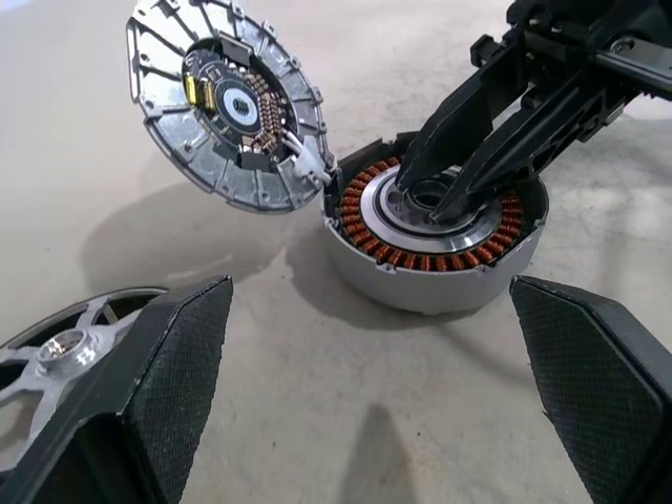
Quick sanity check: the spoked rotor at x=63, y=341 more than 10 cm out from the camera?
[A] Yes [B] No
A

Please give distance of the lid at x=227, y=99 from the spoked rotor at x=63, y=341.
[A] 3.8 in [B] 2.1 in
A

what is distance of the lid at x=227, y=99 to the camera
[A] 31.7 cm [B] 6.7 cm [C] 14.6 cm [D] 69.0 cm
C

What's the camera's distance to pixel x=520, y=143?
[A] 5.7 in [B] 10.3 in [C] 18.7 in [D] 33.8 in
A

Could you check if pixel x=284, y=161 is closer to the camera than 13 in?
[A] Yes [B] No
A

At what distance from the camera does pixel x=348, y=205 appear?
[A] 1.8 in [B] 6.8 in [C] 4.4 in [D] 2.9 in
B

